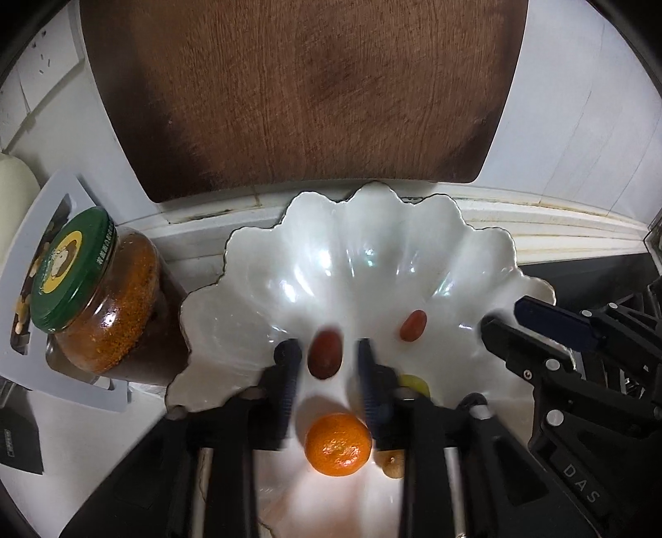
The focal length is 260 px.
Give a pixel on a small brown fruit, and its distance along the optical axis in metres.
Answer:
(391,464), 0.135 metres

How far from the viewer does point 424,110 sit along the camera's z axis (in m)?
0.123

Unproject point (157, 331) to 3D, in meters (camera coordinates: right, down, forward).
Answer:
(-0.102, 0.031, 0.127)

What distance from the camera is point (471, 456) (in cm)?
4.9

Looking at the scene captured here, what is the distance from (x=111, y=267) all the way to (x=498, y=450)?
0.181 meters

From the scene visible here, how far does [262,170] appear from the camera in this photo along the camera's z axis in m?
0.159

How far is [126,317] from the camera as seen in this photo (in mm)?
106

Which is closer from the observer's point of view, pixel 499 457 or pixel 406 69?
pixel 499 457

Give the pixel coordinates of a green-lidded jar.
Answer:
[99, 306]

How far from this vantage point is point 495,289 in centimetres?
18.9

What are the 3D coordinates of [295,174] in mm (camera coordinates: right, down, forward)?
(-22, -74, 165)

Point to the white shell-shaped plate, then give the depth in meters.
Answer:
[372,256], 0.225 meters

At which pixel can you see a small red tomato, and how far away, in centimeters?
[413,326], 19.1 centimeters

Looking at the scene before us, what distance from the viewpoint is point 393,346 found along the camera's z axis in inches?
7.83

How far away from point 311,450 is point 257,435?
0.085 meters

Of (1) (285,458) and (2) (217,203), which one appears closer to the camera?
(1) (285,458)

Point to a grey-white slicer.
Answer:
(25, 269)

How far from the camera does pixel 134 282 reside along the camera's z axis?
0.113m

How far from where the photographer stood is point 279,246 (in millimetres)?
194

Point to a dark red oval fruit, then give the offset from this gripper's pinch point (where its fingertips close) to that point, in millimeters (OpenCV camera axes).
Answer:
[325, 354], offset (0, 0, -15)

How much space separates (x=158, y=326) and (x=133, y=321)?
1.9 centimetres

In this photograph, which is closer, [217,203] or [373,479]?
[373,479]

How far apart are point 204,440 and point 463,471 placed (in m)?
0.078
